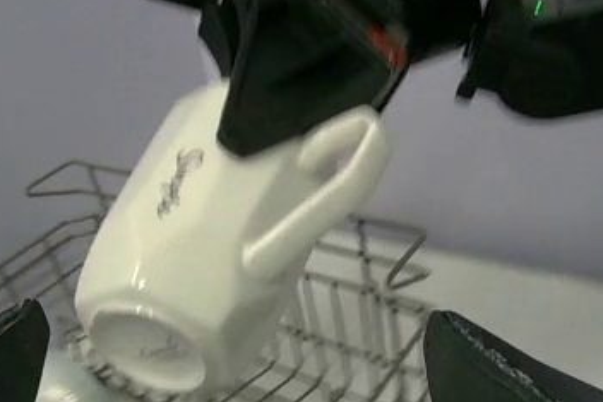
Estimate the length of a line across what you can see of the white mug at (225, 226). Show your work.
True size ≈ 7.4 cm
Edges: (137, 164), (297, 276)
Size in the image = sqrt((297 - 137)^2 + (276 - 164)^2) = 195 px
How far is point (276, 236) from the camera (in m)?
0.230
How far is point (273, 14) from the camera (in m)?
0.292
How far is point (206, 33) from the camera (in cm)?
33.5
